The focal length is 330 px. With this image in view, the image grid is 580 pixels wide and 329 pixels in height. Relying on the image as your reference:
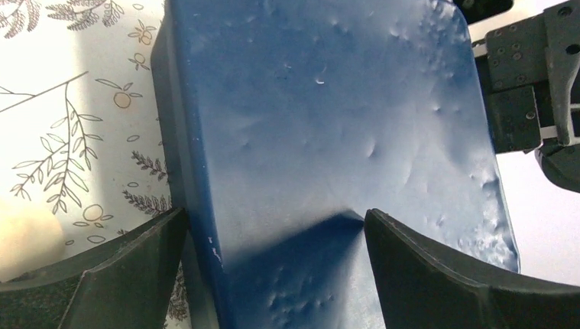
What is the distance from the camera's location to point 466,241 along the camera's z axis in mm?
179

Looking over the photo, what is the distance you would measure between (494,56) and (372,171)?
19.0 cm

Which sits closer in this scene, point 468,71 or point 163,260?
point 163,260

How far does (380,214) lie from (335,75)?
6.8 cm

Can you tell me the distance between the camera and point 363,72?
0.540 ft

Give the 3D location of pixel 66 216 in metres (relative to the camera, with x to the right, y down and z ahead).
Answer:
(-0.088, 0.020, 0.126)

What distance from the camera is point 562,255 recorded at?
619 millimetres

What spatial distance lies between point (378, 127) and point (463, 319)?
0.11 meters

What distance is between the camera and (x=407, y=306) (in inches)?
4.00

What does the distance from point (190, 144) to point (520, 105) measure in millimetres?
258

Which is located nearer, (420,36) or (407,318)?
(407,318)

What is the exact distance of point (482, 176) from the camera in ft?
0.64

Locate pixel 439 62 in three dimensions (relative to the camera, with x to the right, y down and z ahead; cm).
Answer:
(8.9, -6.0, 19.7)

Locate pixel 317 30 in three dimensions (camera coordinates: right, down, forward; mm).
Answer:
(13, -64, 158)

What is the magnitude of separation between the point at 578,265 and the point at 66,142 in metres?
0.82

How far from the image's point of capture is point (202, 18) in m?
0.13

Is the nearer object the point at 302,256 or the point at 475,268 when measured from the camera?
the point at 475,268

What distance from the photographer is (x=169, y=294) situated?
0.12 metres

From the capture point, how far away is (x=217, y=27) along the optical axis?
134 mm

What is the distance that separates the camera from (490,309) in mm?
62

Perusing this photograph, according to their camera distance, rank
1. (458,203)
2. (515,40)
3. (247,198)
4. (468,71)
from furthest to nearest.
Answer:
1. (515,40)
2. (468,71)
3. (458,203)
4. (247,198)

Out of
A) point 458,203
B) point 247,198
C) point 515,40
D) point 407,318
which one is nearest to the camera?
point 407,318

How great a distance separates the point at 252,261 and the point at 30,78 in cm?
11.2
